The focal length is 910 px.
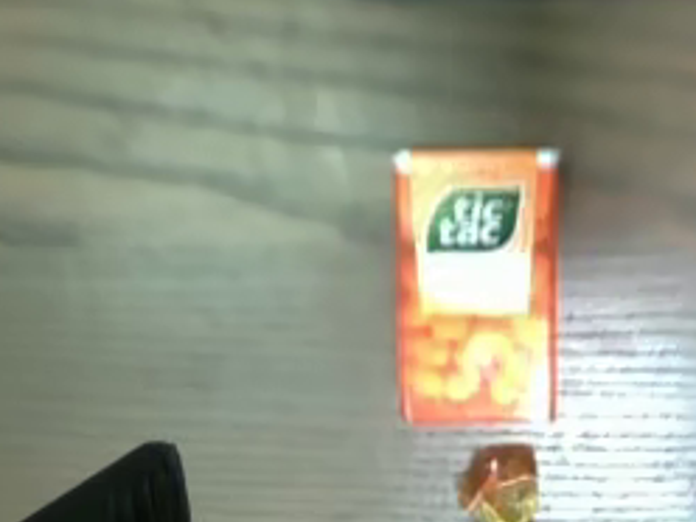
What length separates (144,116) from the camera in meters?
0.229

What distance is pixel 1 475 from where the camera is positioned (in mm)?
246

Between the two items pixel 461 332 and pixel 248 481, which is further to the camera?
pixel 248 481

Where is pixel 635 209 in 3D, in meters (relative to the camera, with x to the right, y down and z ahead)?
(0.070, -0.012, 0.214)

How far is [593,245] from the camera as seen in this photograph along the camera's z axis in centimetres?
21.7

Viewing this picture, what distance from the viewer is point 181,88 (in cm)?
22.7

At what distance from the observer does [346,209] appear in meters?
0.225

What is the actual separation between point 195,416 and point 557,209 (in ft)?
0.338

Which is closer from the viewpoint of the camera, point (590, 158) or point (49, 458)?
point (590, 158)

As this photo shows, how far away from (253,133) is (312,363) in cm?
5.8

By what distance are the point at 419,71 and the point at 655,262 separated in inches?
2.92

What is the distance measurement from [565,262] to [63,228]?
12.3 centimetres

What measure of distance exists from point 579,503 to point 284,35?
136mm

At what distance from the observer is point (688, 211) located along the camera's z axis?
0.213 m

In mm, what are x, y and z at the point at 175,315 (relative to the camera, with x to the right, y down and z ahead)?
(-41, 13, 234)

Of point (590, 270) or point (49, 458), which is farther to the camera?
point (49, 458)

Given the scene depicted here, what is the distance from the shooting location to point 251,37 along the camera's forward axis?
0.730ft

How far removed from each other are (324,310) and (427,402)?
34 mm

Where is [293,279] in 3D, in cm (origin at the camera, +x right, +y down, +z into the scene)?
(-1.2, 0.4, 22.9)

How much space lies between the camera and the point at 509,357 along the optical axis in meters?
0.212

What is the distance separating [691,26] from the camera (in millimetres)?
207
